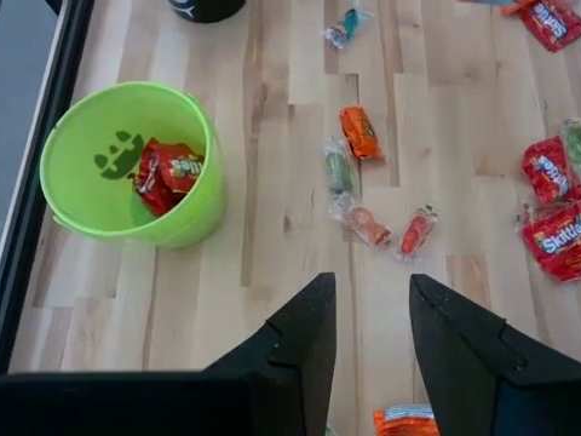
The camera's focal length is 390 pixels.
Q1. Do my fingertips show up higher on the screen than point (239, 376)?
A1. Yes.

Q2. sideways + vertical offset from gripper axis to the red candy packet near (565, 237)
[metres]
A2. Aligning the claw with the red candy packet near (565, 237) in the gripper frame takes 0.23 m right and 0.10 m down.

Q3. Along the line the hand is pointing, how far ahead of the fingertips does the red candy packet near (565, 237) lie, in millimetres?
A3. The red candy packet near (565, 237) is 287 mm ahead.

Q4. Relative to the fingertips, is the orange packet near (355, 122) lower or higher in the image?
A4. In the image, the orange packet near (355, 122) appears higher than the fingertips.

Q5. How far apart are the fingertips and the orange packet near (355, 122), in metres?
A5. I estimate 0.37 m.

